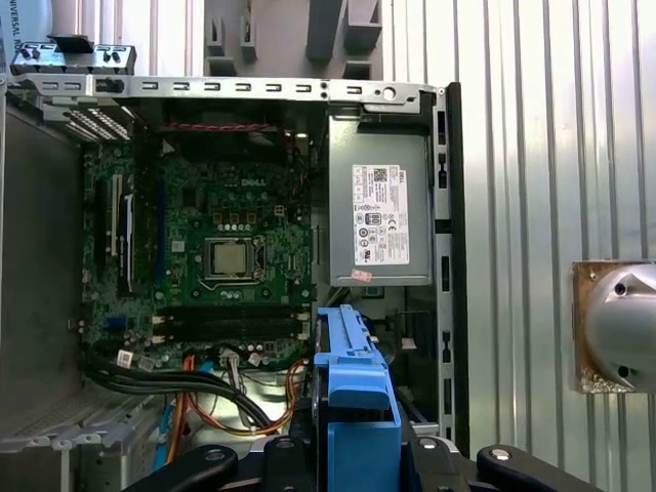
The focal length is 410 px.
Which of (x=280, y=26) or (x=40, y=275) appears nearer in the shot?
(x=40, y=275)

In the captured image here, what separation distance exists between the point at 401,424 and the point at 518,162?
0.459m

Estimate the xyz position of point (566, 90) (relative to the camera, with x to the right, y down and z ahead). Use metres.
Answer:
(0.297, -0.200, 0.500)

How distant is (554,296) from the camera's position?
486mm

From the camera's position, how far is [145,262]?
0.386 m

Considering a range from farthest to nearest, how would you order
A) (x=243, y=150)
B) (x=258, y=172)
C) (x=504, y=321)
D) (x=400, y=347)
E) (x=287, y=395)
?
(x=504, y=321)
(x=258, y=172)
(x=287, y=395)
(x=243, y=150)
(x=400, y=347)

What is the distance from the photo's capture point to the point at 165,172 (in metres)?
0.436

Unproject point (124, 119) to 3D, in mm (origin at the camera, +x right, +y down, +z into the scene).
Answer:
(-180, -116, 355)

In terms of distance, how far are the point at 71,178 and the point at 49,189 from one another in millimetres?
39

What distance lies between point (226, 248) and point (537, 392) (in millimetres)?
401

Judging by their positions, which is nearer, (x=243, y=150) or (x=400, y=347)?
(x=400, y=347)

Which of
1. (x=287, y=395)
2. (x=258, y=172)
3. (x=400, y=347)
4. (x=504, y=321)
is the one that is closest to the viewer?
(x=400, y=347)

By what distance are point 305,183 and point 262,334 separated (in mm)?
169

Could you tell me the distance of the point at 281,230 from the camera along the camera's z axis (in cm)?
44.3

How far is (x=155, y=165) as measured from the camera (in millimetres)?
416

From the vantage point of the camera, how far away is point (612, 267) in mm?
479

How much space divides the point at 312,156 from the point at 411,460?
14.91 inches

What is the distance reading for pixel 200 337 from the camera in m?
0.426

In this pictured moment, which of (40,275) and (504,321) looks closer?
(40,275)

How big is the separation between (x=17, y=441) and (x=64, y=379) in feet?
0.366

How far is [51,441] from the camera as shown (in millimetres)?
287

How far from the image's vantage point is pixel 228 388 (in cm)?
37.5

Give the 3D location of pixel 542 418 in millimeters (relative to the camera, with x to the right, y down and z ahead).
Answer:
(256, 200, 479)
